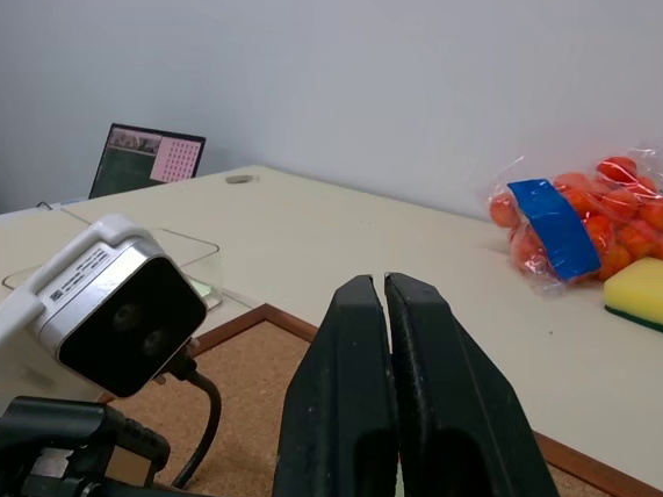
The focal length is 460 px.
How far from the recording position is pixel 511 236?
1.652 feet

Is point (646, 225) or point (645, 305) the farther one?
point (646, 225)

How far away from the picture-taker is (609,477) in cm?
23.5

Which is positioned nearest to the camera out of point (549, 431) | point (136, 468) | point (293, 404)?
point (293, 404)

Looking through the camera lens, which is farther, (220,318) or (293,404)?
(220,318)

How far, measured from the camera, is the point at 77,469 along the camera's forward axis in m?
0.110

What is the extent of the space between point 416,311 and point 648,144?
55.1cm

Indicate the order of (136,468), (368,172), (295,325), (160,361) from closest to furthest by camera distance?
(136,468) → (160,361) → (295,325) → (368,172)

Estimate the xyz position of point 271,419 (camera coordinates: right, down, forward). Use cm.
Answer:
(-3.6, 10.3, 27.3)

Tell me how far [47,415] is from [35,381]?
25mm

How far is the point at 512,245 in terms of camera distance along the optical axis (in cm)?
49.7

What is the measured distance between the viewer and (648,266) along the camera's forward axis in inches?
17.28

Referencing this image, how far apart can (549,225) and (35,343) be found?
17.71 inches

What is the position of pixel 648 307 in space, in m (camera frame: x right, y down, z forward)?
(0.274, 0.051, 0.390)

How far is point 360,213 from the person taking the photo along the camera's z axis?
676 mm

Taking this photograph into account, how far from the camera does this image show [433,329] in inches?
2.89

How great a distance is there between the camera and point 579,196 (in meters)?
0.458

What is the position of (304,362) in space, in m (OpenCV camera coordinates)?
(-0.004, 0.018, 0.073)

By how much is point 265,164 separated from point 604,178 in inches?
23.70

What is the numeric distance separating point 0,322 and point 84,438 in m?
0.044

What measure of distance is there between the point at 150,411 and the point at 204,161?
80.3 centimetres

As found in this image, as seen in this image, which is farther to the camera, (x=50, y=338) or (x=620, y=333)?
(x=620, y=333)

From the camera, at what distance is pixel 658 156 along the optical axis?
492mm
